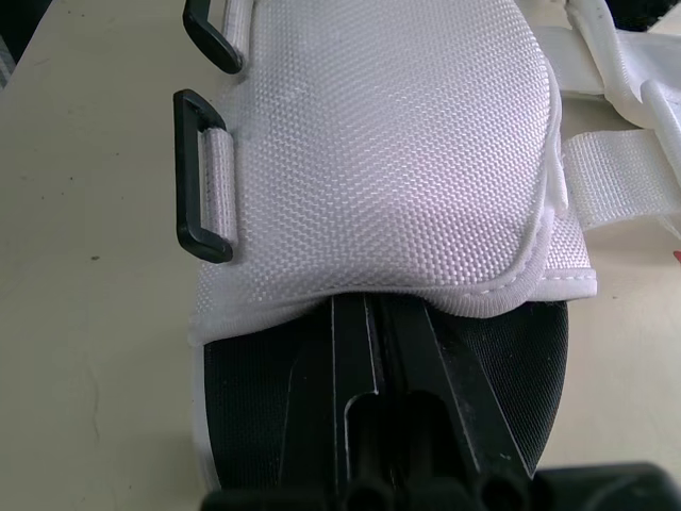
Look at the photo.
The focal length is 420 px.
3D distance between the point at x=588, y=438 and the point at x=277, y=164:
10.7 centimeters.
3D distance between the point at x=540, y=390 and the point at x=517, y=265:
3.6 centimeters.
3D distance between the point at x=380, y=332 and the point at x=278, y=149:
4.2 centimeters.
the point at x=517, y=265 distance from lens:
7.8 centimeters.
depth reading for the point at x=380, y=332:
6.9 centimeters.
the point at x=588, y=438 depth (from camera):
10.9 centimeters.
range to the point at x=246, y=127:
8.6 centimeters.
